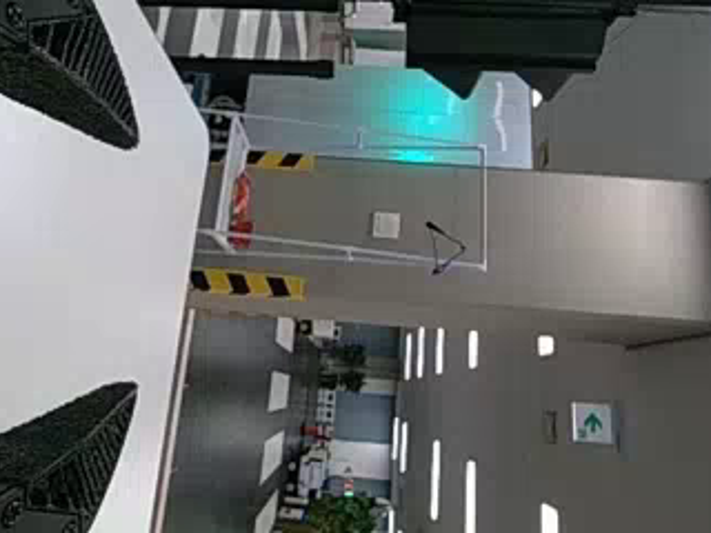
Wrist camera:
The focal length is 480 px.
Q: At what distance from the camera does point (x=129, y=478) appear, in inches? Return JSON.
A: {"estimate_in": 20.7}
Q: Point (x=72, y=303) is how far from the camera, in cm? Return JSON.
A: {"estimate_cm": 39.2}
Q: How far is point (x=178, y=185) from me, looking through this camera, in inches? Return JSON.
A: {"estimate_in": 23.8}
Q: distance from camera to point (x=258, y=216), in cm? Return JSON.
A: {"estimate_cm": 231.1}
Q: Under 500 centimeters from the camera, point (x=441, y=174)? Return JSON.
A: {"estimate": true}
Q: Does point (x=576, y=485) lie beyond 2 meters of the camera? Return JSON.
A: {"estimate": true}
